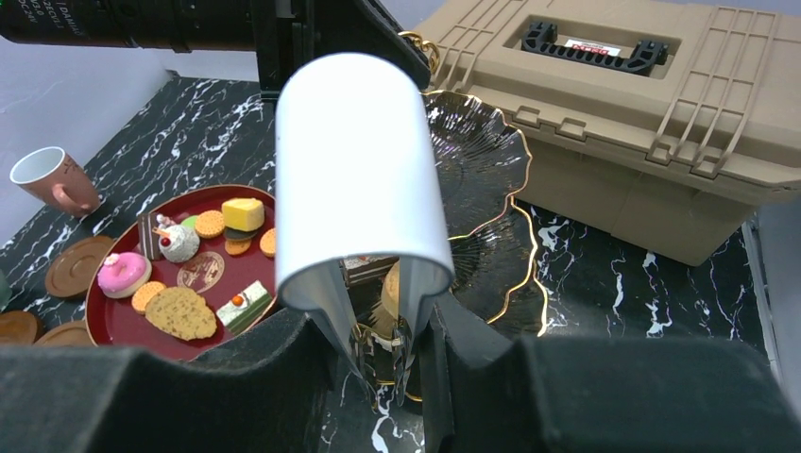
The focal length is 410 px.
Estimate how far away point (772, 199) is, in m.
0.36
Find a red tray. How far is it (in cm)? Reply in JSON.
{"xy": [121, 327], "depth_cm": 55.5}
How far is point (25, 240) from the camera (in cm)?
68.9
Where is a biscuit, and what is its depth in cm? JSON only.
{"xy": [151, 288], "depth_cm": 56.9}
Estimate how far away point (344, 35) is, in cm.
21.5
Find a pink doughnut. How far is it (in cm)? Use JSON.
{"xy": [126, 269], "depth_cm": 57.9}
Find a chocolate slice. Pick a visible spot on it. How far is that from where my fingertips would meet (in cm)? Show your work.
Where the fingertips would meet: at (379, 279), depth ≈ 14.9 cm
Chocolate slice: at (145, 221), depth ≈ 61.6 cm
Ahead = object depth - fingertip depth = 61.6 - 14.9 = 46.7 cm
Right of the fingertips ≈ -37.9 cm
Down from the fingertips ≈ -3.2 cm
Distance = √(ahead² + right² + down²) = √(46.7² + (-37.9)² + (-3.2)²) = 60.2 cm
